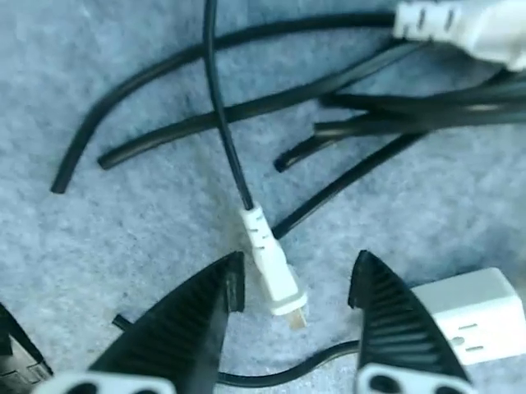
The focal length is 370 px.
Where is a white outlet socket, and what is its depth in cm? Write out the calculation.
Position in the image: (468, 317)
Endpoints: (461, 274), (483, 361)
Apparent size = sqrt((483 - 461)**2 + (361 - 274)**2) = 90 px
Real size ~ 3.5 cm
Distance from the camera = focal length * real size / apparent size = 370 * 3.5 / 90 = 14.4 cm
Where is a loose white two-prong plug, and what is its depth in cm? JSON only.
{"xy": [271, 263], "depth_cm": 14.2}
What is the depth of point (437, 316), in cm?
14.7
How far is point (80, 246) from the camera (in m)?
0.153
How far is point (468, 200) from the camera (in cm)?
14.4
